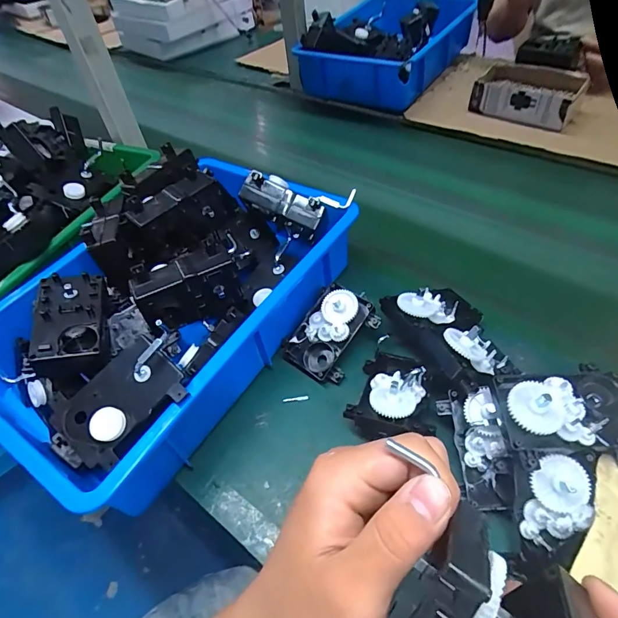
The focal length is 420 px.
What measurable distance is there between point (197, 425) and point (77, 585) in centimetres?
97.9

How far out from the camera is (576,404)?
0.324m

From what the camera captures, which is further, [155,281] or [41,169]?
[41,169]

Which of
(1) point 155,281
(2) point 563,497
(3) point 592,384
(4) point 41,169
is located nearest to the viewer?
(2) point 563,497

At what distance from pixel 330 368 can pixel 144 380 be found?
0.617 ft

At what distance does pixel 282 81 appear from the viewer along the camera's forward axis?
42.37 inches

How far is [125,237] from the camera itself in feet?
1.623

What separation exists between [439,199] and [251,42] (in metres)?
1.349

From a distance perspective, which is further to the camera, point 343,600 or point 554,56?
point 554,56

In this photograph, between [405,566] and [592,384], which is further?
[592,384]

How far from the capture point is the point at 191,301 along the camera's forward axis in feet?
1.366

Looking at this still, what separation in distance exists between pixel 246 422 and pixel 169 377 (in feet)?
0.371

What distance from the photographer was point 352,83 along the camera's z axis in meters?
0.944

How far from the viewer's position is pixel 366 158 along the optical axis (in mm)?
712

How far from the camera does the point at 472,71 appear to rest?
100.8cm

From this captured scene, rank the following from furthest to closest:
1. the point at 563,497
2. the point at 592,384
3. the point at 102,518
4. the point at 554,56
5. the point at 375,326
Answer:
the point at 102,518
the point at 554,56
the point at 375,326
the point at 592,384
the point at 563,497

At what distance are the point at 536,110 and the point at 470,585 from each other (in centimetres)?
87.0

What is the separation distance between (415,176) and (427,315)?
0.342 metres

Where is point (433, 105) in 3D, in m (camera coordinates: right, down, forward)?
(0.260, -0.425, 0.867)

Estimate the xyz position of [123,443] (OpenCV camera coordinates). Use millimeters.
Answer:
(-149, 108, 335)

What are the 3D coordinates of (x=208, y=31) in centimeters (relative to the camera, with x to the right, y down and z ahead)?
(-35.4, -97.9, 146.9)

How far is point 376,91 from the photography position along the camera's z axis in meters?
0.948

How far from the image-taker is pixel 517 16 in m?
1.066
